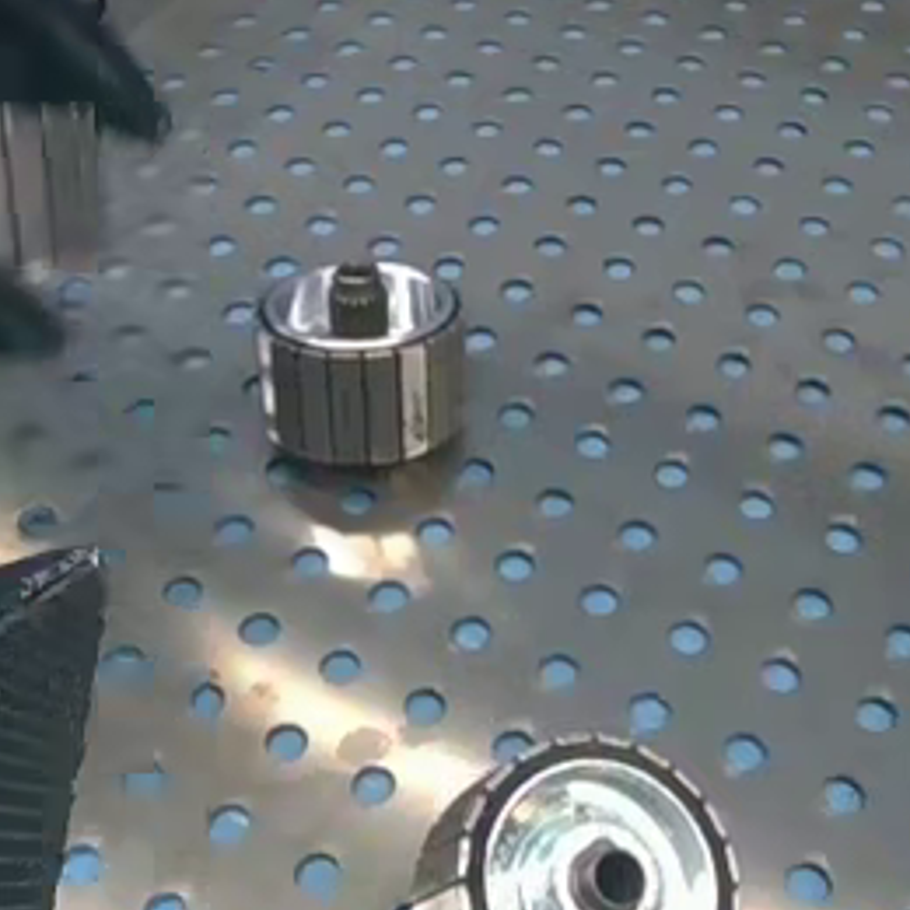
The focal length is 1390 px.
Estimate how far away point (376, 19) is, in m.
0.380
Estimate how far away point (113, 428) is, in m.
0.270
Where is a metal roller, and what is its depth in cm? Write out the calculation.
Pixel: (358, 334)
Edge pixels: (360, 264), (360, 463)
Apparent span = 463 - 264 = 199 px
Real span ≈ 3.7 cm
Depth = focal length * real span / apparent span = 1390 * 3.7 / 199 = 25.8 cm
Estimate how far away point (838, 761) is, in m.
0.219
